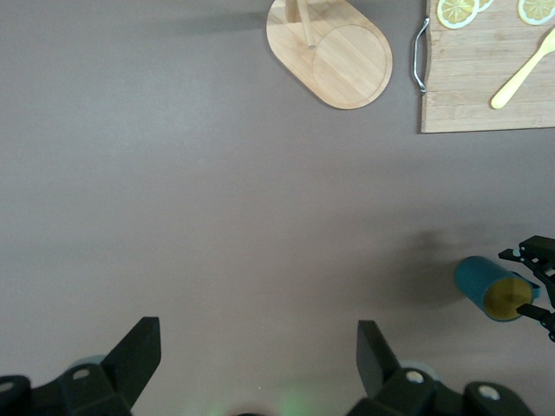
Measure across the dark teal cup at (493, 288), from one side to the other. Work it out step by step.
Physical size ≈ 7.7 cm
Edges: (481, 309), (505, 269)
Size in the image = sqrt((505 - 481)^2 + (309 - 269)^2) = 47 px
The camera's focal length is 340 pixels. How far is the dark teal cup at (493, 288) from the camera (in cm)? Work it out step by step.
Distance = focal length * physical size / size in the image = 340 * 7.7 / 47 = 55.7 cm
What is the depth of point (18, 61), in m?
0.54
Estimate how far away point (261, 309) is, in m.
0.63
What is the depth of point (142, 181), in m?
0.58
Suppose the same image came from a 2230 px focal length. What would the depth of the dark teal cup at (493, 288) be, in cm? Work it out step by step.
Distance = focal length * physical size / size in the image = 2230 * 7.7 / 47 = 365.3 cm
